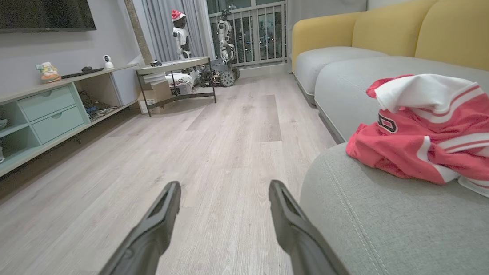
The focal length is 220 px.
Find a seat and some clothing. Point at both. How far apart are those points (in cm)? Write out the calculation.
Seat: at (406, 240), depth ≈ 26.5 cm
Clothing: at (427, 129), depth ≈ 31.4 cm
Offset in the image plane ≈ 15.9 cm
Depth offset = 31.4 - 26.5 = 4.9 cm
Straight-line distance = √(offset in the image plane² + depth offset²) = √(15.9² + 4.9²) = 16.6 cm
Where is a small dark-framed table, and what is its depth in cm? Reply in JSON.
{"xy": [182, 64], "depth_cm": 226.9}
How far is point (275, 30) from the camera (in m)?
3.634
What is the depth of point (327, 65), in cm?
155.1
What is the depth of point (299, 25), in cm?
265.5
